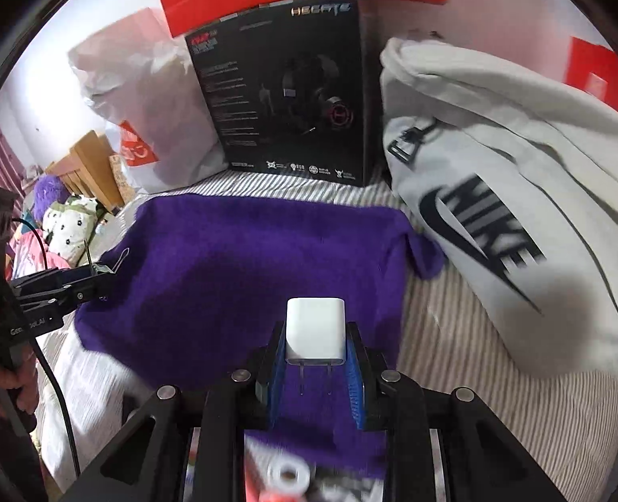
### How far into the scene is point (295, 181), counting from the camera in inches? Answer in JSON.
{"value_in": 12.8}

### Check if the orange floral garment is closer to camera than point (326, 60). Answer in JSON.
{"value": null}

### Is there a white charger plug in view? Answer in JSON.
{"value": true}

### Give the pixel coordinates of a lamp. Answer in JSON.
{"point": null}

